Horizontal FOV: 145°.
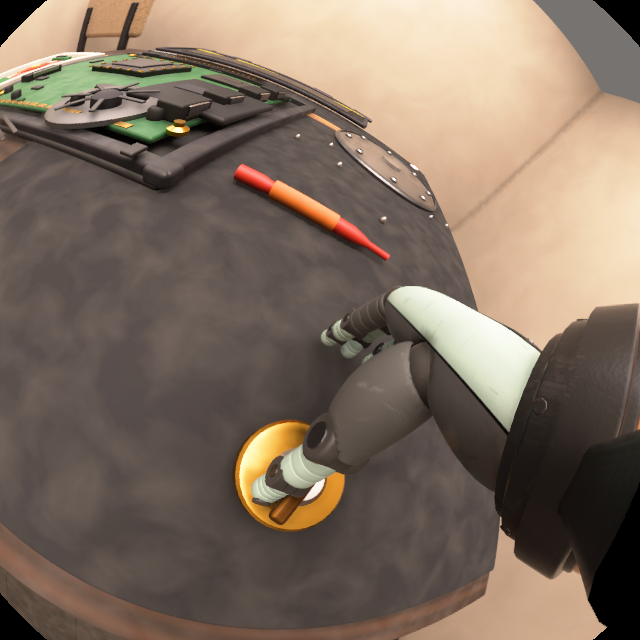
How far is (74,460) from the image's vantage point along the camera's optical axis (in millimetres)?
82

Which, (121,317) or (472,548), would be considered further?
(472,548)

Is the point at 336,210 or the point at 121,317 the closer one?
the point at 121,317

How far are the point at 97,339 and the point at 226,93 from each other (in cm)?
44.2

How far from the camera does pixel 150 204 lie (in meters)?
0.193

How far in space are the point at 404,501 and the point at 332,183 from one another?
46.1cm

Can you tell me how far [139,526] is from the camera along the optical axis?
8.5cm

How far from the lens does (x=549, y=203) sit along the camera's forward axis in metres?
0.977

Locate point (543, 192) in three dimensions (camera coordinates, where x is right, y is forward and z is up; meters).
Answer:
(1.440, 1.031, 0.821)

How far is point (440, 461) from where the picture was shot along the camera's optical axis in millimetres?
220

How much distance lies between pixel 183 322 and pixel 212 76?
2.299ft

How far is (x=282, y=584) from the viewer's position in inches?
3.99

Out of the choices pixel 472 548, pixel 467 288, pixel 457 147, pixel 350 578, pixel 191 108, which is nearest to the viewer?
pixel 350 578

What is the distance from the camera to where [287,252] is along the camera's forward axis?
0.833 ft

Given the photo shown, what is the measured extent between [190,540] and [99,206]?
0.929 feet

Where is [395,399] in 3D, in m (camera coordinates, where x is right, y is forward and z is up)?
(0.022, 0.071, -0.024)

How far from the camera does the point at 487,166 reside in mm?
1352

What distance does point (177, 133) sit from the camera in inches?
8.46

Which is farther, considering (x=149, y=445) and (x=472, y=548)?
(x=472, y=548)

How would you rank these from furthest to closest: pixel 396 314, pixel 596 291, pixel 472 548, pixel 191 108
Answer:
pixel 596 291 > pixel 191 108 > pixel 472 548 > pixel 396 314

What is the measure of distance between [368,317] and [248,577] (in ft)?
0.609

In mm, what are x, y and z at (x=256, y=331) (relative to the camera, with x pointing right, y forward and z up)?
(-49, 193, -9)

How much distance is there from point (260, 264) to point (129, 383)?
0.499 ft
